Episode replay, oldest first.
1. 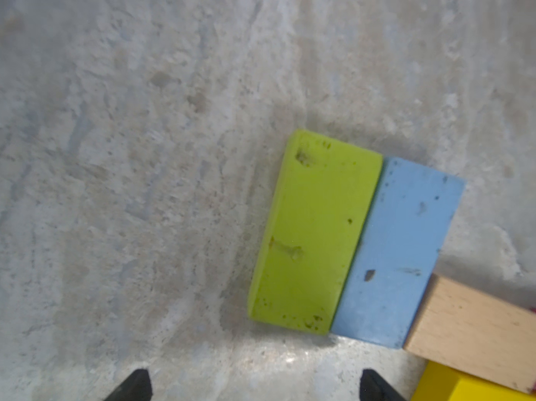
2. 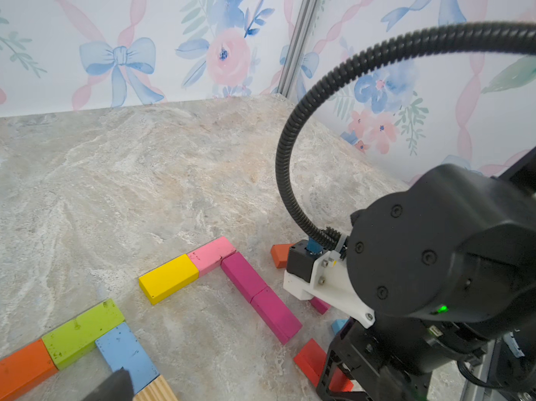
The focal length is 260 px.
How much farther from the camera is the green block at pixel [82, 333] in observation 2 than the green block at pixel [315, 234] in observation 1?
14.3 cm.
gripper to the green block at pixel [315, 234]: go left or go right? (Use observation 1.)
Right.
